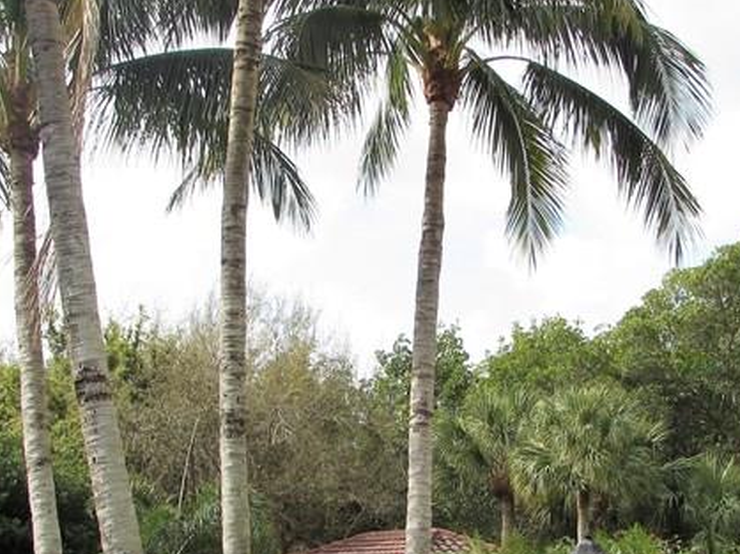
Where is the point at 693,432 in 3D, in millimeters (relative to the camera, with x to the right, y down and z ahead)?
(9233, 4461, 41597)

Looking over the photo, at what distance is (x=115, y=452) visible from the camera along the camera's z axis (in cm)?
969

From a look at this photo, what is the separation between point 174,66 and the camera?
14.9m

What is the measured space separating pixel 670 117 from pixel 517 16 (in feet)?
7.13

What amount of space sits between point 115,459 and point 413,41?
6.63 m

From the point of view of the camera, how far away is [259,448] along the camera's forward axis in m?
35.1

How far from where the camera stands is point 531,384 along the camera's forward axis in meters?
42.2

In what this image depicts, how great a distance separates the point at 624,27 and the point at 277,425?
21681 millimetres

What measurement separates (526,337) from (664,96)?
103 feet

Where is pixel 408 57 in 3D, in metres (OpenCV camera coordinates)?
(0.39, -2.23, 15.02)

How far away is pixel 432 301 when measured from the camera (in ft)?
47.6

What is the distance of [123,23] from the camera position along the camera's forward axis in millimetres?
14273

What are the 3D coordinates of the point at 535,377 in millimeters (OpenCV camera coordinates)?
(4872, 2981, 42915)

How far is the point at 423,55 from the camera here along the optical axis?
48.7ft

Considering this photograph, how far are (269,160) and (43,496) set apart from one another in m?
4.61

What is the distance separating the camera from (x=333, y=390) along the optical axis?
36587mm

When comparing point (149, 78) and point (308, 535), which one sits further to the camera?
point (308, 535)

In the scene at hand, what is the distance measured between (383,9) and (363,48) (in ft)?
1.55

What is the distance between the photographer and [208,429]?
33106mm
